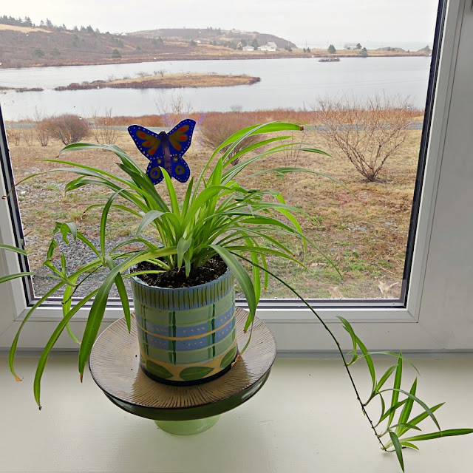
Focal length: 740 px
[request] How far into the scene is the painted tin planter @ (x=186, y=329), counting from the camera?
A. 152 cm
B. 101 cm
[reply] B.
[request] How far into the scene is the green glass pedestal stand @ (x=179, y=398), counting from the camera?
A. 221 cm
B. 102 cm
[reply] B.
[request] How far into the scene is the butterfly plant stake @ (x=165, y=150), counting from the camera?
A. 103 cm
B. 178 cm
C. 60 cm
[reply] A.
